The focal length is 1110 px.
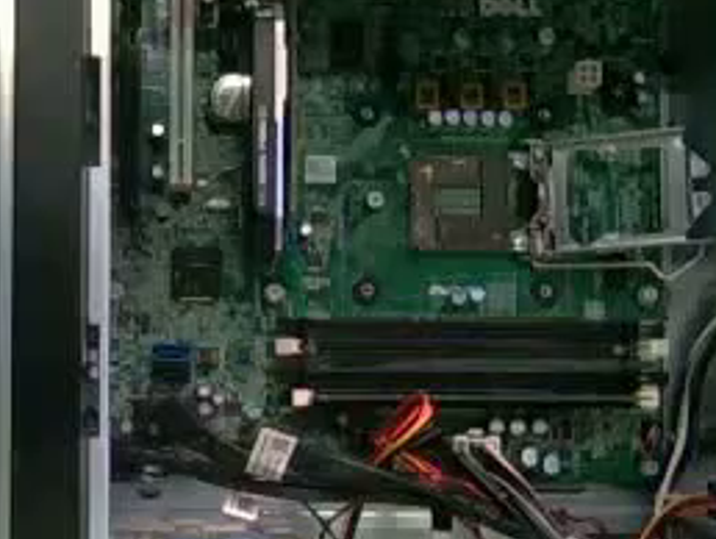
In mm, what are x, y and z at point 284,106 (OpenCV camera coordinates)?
(-27, -58, 404)

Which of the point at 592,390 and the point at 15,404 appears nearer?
the point at 15,404

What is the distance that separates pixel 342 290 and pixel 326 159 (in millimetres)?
55

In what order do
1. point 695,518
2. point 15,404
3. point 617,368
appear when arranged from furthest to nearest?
point 617,368 → point 695,518 → point 15,404

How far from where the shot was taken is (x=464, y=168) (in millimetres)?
481

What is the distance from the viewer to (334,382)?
447 mm

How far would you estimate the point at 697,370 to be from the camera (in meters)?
0.48

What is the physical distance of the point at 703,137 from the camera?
1.557ft

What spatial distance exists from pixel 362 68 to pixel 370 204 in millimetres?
58

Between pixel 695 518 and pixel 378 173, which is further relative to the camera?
pixel 378 173

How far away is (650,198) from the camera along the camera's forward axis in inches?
19.32

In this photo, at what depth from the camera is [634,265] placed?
0.48 metres

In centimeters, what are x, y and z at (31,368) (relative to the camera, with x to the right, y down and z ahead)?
(-8.8, 2.6, 29.1)

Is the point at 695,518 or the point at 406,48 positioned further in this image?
the point at 406,48

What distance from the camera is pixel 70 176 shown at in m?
0.30

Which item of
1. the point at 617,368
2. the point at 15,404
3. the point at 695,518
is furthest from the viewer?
the point at 617,368

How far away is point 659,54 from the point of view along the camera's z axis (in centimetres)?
50.2

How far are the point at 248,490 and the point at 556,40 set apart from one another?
236mm

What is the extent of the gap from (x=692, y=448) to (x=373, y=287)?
147 millimetres

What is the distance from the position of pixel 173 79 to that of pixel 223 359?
4.59 inches

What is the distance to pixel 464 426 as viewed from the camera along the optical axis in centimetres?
45.6

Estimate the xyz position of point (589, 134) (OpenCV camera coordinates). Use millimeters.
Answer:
(93, -54, 481)

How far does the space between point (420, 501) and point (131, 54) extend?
0.22 m
